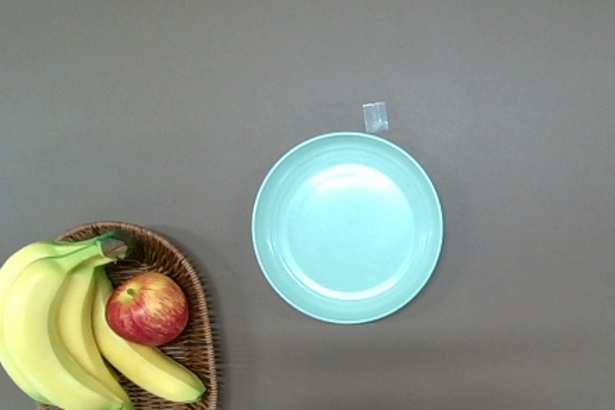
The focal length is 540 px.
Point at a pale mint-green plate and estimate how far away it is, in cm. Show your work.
Location: (349, 218)
Endpoints: (347, 133), (347, 322)
Apparent size = 322 - 133 = 189 px
Real size ≈ 19.6 cm
Distance = focal length * real size / apparent size = 540 * 19.6 / 189 = 56.0 cm
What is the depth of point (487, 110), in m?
0.560
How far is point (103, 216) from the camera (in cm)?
59.4
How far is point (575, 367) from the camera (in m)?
0.581
